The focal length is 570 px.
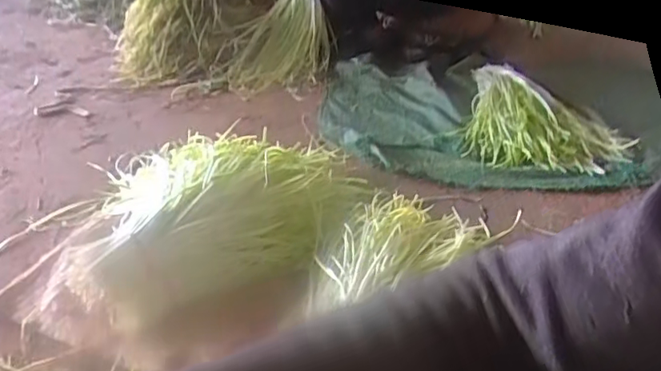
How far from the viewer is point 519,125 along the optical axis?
1696 mm

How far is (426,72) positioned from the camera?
5.445ft

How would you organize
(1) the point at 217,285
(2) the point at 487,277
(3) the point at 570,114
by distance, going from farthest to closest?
(3) the point at 570,114 → (1) the point at 217,285 → (2) the point at 487,277

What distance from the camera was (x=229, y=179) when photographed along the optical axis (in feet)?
3.932

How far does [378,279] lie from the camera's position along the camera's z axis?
41.24 inches

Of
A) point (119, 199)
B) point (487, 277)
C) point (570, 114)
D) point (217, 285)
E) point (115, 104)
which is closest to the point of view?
point (487, 277)

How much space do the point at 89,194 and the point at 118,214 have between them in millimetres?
156

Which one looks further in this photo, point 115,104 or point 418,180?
point 115,104

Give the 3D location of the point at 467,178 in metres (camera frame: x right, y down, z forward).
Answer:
(0.347, -0.017, 1.453)

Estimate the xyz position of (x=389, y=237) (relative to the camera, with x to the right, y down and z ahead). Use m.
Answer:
(0.118, 0.104, 1.156)

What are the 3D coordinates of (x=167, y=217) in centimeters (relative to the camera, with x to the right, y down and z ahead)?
(-29.2, 5.8, 103.0)

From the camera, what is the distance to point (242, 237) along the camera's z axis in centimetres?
114.5

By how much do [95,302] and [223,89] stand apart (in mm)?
2007

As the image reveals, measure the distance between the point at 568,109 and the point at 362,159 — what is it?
69.8cm

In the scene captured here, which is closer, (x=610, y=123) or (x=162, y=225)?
(x=162, y=225)

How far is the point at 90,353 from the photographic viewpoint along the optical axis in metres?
1.009

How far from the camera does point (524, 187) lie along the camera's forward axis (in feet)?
4.767

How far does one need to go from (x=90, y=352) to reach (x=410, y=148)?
92.9 cm

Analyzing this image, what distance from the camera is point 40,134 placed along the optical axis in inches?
67.19

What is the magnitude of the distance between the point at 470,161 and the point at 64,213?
3.371ft

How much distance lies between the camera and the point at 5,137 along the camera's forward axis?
1.747 m

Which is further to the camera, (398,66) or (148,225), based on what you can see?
(398,66)

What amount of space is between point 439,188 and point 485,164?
0.236 m
